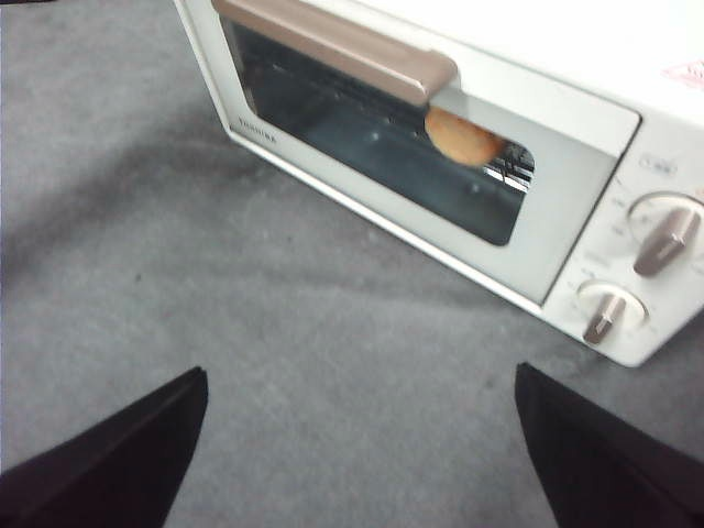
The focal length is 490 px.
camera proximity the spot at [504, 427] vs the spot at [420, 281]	The spot at [504, 427].
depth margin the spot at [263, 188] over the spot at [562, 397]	33.8 centimeters.
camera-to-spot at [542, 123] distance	21.5 centimeters.
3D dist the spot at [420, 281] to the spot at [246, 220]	15.7 centimeters.
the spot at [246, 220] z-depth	42.2 centimeters.
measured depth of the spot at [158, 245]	41.3 centimeters.
